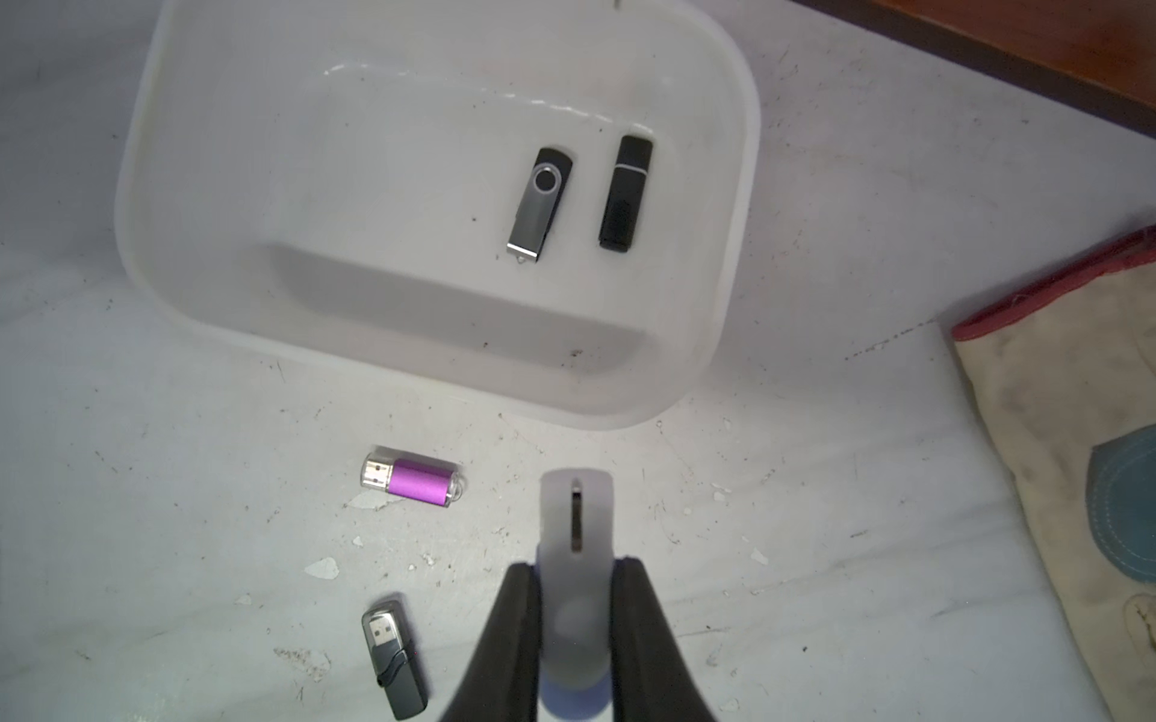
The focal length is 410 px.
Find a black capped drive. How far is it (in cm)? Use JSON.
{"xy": [625, 192], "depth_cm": 21.2}
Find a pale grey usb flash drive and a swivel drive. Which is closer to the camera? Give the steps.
Pale grey usb flash drive: pixel (576, 526), depth ~ 8.8 cm
Swivel drive: pixel (538, 207), depth ~ 21.3 cm
Depths: 8.8 < 21.3
Answer: pale grey usb flash drive
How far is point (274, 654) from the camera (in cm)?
21.6
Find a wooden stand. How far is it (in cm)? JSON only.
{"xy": [1000, 39], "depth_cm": 20.8}
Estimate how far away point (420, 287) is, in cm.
22.1
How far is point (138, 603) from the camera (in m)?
0.22
